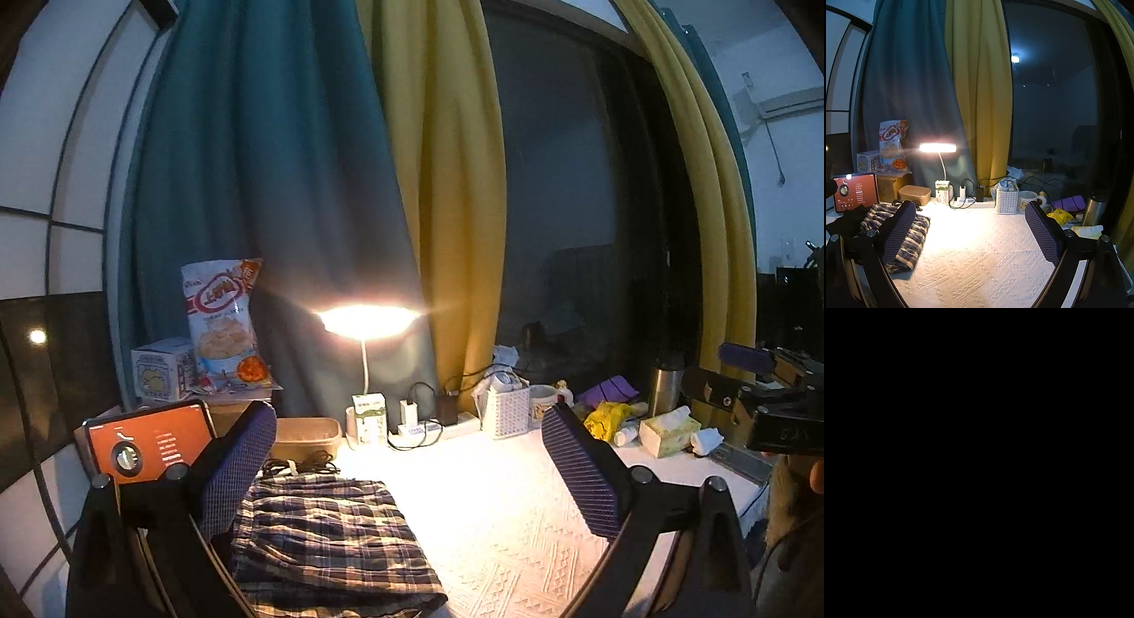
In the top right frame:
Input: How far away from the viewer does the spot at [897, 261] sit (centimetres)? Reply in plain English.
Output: The camera is separated from the spot at [897, 261] by 26.3cm.
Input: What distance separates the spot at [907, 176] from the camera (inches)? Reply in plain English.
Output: The distance between the lens and the spot at [907, 176] is 29.0in.
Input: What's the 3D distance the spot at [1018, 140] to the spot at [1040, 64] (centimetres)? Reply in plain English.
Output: A string stretched from the spot at [1018, 140] to the spot at [1040, 64] would measure 49.1cm.
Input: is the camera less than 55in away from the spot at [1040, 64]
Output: yep
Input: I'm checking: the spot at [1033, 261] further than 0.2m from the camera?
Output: yep
